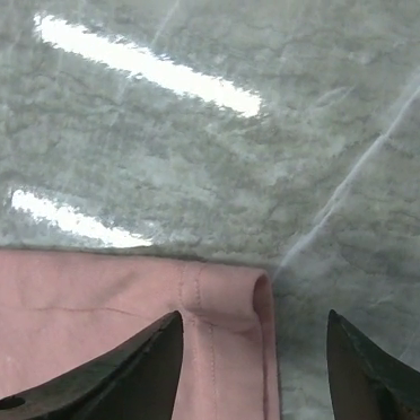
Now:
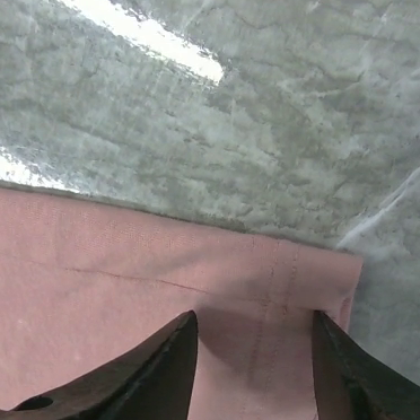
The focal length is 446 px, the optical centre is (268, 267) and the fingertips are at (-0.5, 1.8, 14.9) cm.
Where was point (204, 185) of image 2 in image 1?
[159, 224]
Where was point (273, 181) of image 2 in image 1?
[215, 212]
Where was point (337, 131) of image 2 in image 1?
[261, 161]
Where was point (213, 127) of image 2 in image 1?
[157, 172]
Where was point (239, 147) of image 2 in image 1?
[182, 187]
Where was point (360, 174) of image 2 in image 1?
[289, 196]
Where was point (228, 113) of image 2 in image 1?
[167, 159]
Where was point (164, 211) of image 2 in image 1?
[129, 251]
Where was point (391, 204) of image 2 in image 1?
[322, 220]
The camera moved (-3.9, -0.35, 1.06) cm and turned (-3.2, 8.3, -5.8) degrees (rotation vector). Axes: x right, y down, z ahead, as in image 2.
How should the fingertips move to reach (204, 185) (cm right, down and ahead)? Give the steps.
In image 1: (159, 224)
Lens distortion: small
Corrected for the turn = (159, 224) rotated by (3.2, -8.3, 5.8) degrees = (93, 181)
Parallax in x = 93 − 204 = -111 px
Pixels from centre = 93 − 268 = -175 px
Depth = (focal length × move right − pixels from centre × move ahead) ÷ parallax = (446 × (-3.9) − (-175) × 1.06) ÷ (-111) = (-1739.4 − (-185.5)) ÷ (-111) = -1553.9 ÷ (-111) = 14.0 cm
Right of the camera = (x − centre x) × depth ÷ focal length = (204 − 268) × 14.0 ÷ 446 = -2.0 cm
Down from the camera = (y − centre y) × depth ÷ focal length = (185 − 267) × 14.0 ÷ 446 = -2.6 cm
From the fingertips = (right, down, depth) − fingertips = (-2.0, -2.6, 14.0) − (-0.5, 1.8, 14.9) = (-1.5, -4.4, -0.9) cm
Between the fingers? no
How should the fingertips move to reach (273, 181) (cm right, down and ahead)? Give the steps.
In image 1: (215, 212)
Lens distortion: small
Corrected for the turn = (215, 212) rotated by (3.2, -8.3, 5.8) degrees = (155, 176)
Parallax in x = 155 − 273 = -118 px
Pixels from centre = 155 − 268 = -113 px
Depth = (focal length × move right − pixels from centre × move ahead) ÷ parallax = (446 × (-3.9) − (-113) × 1.06) ÷ (-118) = (-1739.4 − (-119.78)) ÷ (-118) = -1619.62 ÷ (-118) = 13.7 cm
Right of the camera = (x − centre x) × depth ÷ focal length = (273 − 268) × 13.7 ÷ 446 = 0.2 cm
Down from the camera = (y − centre y) × depth ÷ focal length = (181 − 267) × 13.7 ÷ 446 = -2.6 cm
From the fingertips = (right, down, depth) − fingertips = (0.2, -2.6, 13.7) − (-0.5, 1.8, 14.9) = (0.7, -4.4, -1.2) cm
Between the fingers? no
